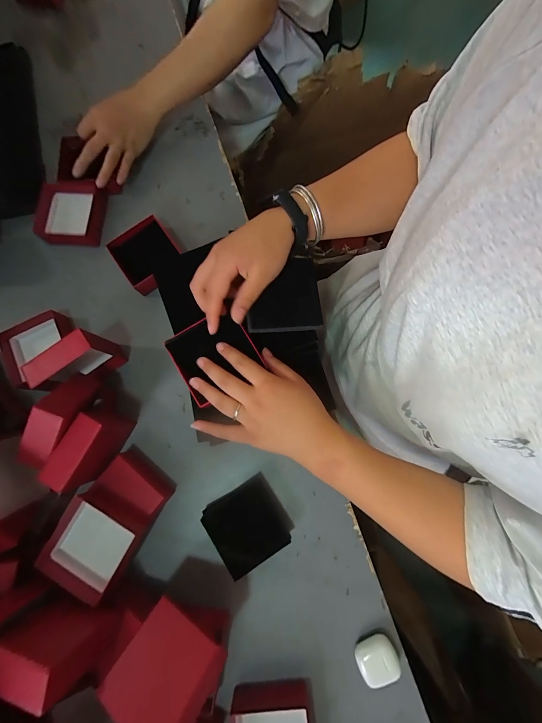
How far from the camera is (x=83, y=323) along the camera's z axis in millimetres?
462

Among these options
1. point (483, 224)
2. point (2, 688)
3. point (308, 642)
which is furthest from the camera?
point (308, 642)

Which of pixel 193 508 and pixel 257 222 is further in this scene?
pixel 193 508

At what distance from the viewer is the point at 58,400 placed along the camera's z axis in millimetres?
330

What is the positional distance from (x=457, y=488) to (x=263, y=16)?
0.69 meters

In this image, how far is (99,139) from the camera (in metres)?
0.45

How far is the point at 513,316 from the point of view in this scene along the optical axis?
19.8cm

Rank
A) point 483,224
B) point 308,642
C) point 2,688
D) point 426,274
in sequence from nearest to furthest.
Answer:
1. point 483,224
2. point 426,274
3. point 2,688
4. point 308,642

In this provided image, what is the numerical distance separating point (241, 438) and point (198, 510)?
175 millimetres

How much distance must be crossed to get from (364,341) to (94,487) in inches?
15.23

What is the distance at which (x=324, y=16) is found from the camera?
2.065 ft

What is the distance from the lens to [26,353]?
467mm

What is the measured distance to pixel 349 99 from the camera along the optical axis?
0.78m

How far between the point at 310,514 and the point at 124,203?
0.57 m

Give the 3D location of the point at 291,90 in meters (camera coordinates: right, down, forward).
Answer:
(0.050, -0.655, 0.706)

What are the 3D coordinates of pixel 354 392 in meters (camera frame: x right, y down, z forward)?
(0.114, 0.042, 0.401)

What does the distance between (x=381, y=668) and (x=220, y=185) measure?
708 mm

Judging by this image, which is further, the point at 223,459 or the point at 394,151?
the point at 223,459

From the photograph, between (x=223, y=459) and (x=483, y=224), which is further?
(x=223, y=459)

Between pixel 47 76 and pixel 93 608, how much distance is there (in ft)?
2.85

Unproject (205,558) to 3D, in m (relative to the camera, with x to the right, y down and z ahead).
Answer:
(-0.088, 0.263, 0.391)

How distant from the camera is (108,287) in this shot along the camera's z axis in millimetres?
466

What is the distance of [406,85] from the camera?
793 millimetres
